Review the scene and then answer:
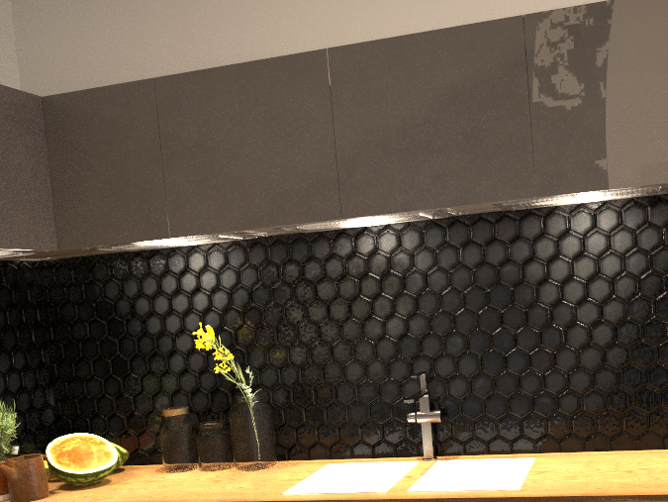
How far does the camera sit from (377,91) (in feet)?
8.98

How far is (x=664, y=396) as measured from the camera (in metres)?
2.76

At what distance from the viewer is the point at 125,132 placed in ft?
9.90

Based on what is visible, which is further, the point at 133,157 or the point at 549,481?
the point at 133,157

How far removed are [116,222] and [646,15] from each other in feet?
5.85

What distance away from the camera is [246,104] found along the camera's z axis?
288 cm

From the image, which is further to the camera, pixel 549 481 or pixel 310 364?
pixel 310 364

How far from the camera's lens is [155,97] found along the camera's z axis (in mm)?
2981

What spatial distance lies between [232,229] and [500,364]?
1.00 m

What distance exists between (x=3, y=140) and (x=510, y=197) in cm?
161

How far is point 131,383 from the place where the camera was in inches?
133

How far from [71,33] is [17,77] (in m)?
0.29

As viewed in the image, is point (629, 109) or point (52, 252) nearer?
point (629, 109)

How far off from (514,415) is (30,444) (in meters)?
1.83

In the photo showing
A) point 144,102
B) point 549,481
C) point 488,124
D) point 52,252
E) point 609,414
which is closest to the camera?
point 549,481

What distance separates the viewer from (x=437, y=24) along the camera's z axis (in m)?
3.05

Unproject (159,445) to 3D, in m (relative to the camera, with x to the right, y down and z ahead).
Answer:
(-0.67, 0.74, 3.34)

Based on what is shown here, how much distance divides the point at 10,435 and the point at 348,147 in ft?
4.97

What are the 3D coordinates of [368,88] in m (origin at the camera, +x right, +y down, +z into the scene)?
(0.11, -0.49, 2.75)

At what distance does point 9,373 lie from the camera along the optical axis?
10.8 ft

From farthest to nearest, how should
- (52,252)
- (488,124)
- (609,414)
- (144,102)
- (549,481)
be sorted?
1. (52,252)
2. (144,102)
3. (609,414)
4. (488,124)
5. (549,481)

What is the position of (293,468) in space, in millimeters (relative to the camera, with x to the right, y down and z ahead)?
(-143, 760, 3015)

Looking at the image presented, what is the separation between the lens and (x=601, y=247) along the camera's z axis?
2.84 m
